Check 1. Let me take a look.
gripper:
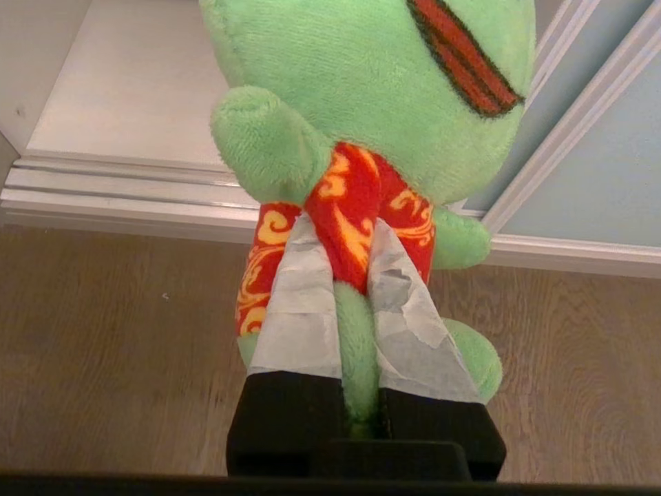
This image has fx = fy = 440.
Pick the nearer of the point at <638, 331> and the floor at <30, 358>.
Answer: The floor at <30, 358>.
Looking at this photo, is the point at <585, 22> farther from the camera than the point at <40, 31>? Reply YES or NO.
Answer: NO.
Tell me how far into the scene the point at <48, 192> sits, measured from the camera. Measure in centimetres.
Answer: 72.9 centimeters.
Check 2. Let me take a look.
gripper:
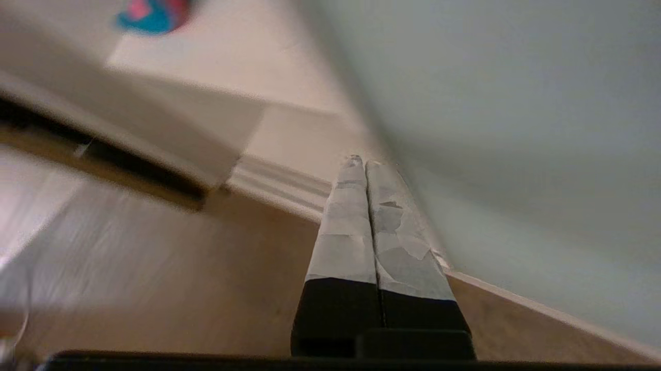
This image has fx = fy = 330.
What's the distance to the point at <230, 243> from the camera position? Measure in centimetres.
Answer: 107.6 centimeters.
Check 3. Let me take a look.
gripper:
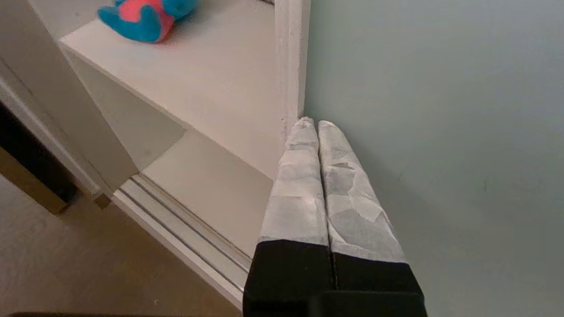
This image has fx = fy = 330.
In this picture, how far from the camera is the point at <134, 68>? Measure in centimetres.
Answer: 53.9 centimeters.
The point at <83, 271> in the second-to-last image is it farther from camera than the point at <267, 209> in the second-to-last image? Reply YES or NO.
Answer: YES.
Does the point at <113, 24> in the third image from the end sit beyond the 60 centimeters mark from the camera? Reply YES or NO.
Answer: YES.
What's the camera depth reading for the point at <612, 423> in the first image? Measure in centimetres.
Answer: 74.6 centimeters.
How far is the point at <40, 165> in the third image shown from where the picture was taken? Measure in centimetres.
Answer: 96.5 centimeters.
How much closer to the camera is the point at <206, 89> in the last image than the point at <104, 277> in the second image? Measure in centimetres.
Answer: 72.4 centimeters.
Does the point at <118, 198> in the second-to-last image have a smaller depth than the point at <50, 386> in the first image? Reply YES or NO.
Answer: NO.
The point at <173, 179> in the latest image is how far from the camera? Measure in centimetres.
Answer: 97.2 centimeters.
